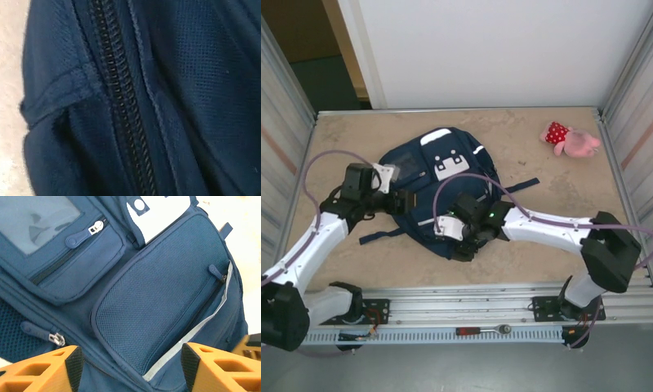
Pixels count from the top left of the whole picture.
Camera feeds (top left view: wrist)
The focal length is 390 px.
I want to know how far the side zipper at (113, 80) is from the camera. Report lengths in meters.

About 0.113 m.

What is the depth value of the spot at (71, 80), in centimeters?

About 11.8 cm from the camera.

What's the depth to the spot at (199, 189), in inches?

About 4.9 in from the camera.

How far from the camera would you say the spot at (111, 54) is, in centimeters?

The spot at (111, 54) sits about 11.1 cm away.

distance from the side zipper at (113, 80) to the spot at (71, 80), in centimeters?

About 1.4 cm, straight-line.

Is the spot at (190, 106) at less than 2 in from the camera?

nope

